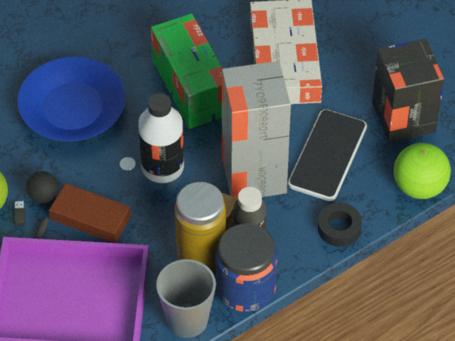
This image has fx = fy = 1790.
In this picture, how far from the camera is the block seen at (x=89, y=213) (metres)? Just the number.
2.35
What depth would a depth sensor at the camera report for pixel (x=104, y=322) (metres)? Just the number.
2.28
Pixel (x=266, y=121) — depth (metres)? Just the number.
2.26
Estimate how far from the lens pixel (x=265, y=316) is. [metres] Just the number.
2.31
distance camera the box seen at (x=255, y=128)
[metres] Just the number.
2.27
